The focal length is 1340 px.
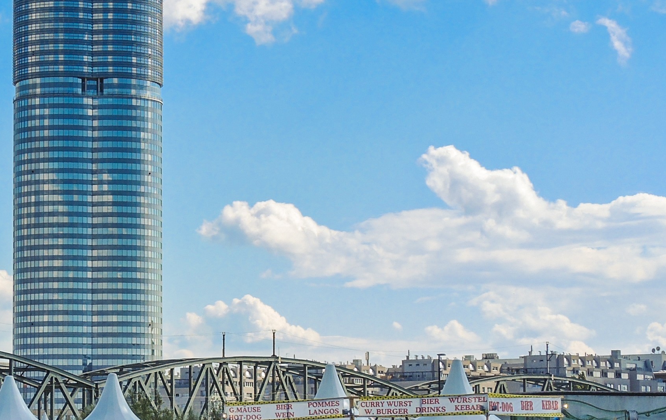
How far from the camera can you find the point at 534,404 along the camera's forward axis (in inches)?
1783

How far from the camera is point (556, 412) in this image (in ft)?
150

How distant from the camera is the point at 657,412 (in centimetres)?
7945

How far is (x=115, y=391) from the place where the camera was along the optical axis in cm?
4692

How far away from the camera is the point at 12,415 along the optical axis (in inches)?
1781

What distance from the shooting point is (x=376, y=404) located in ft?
149
